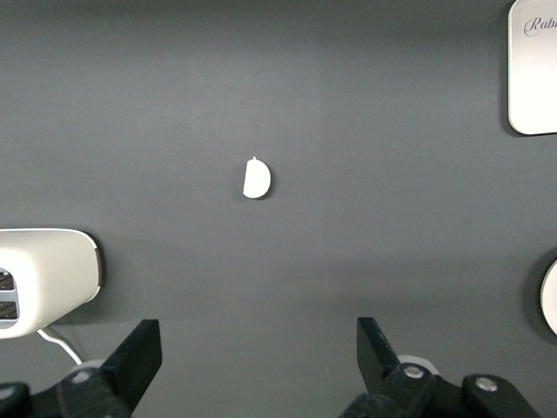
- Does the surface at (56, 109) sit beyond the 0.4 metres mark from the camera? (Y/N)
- Y
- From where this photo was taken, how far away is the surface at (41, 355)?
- 0.635 metres
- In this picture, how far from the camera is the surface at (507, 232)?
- 0.580 metres
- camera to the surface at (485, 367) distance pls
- 0.610 metres
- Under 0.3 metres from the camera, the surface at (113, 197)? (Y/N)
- N
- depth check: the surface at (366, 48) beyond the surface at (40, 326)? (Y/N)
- Y
